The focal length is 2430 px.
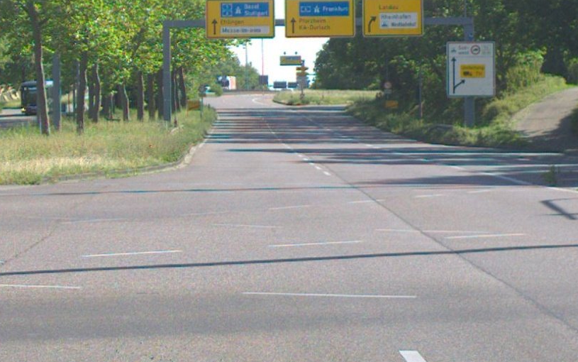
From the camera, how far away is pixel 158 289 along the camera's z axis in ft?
67.7

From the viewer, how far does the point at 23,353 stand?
1545 centimetres

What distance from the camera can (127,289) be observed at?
20.6 metres

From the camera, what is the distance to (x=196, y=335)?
1669 cm

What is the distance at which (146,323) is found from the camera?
57.7 feet

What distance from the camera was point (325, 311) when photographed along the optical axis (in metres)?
18.8

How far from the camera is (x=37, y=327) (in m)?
17.2

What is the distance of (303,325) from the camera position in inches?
689

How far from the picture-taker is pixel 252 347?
15959 millimetres
